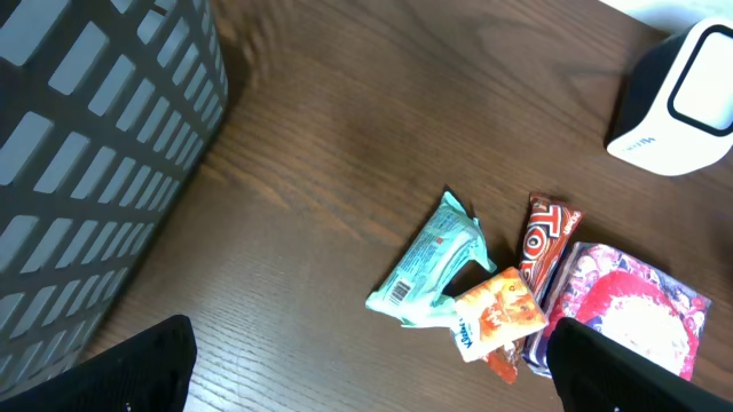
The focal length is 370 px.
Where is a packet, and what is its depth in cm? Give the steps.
Position in the image: (449, 244)
Endpoints: (402, 323), (478, 219)
Size in pixels = sqrt((478 - 402)^2 + (323 - 219)^2) = 129 px
Real size ≈ 11.6 cm
Distance from the camera = focal length * real size / size in pixels = 370 * 11.6 / 129 = 33.3 cm
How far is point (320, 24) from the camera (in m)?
0.36
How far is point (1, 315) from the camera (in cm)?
15.4
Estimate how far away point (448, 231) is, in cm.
32.0
